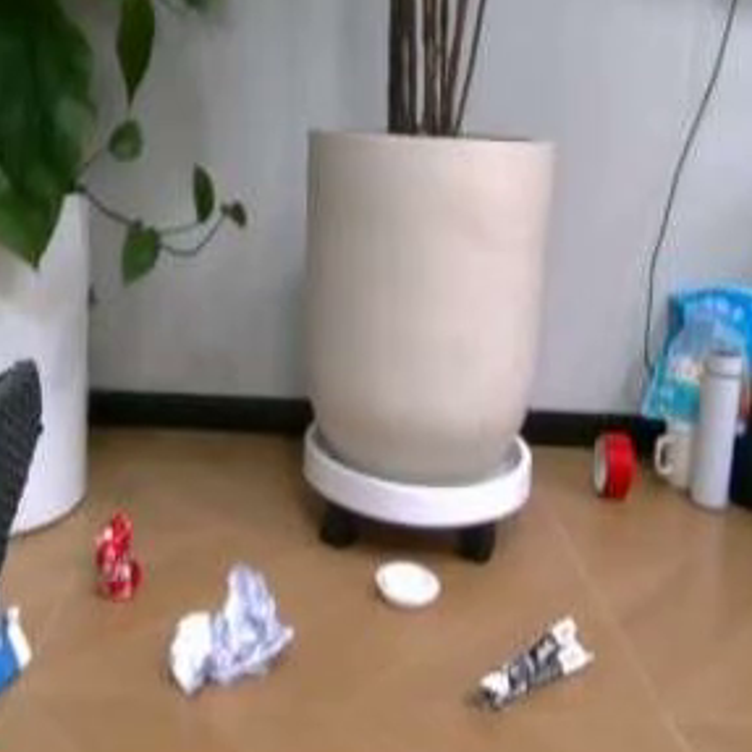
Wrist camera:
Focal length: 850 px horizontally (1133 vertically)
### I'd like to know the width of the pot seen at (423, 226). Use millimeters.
363

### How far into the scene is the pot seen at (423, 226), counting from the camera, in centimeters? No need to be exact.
123

